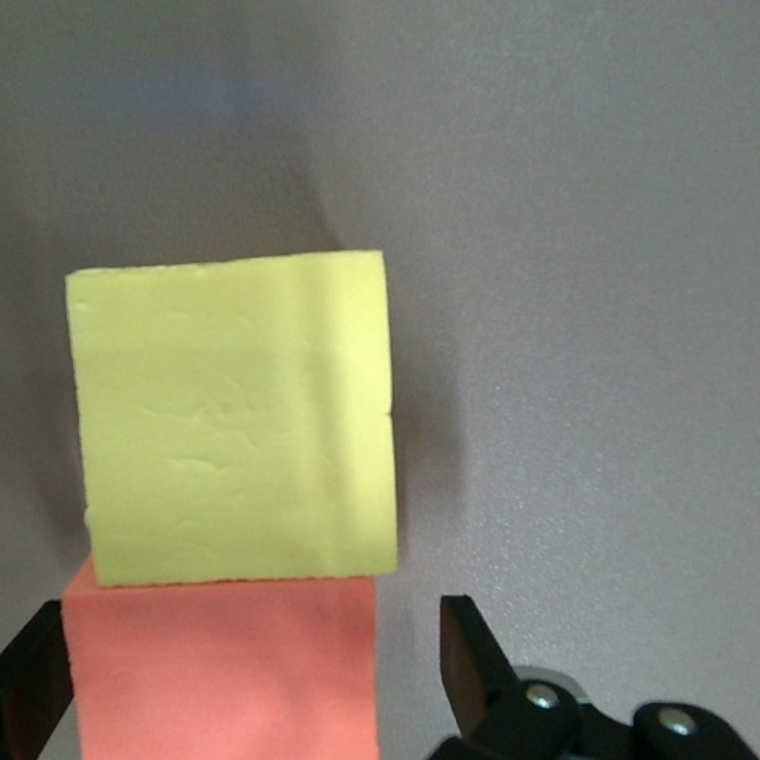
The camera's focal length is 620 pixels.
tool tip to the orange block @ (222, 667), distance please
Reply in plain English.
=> The orange block @ (222, 667) is located 1.5 in from the end effector's fingertips.
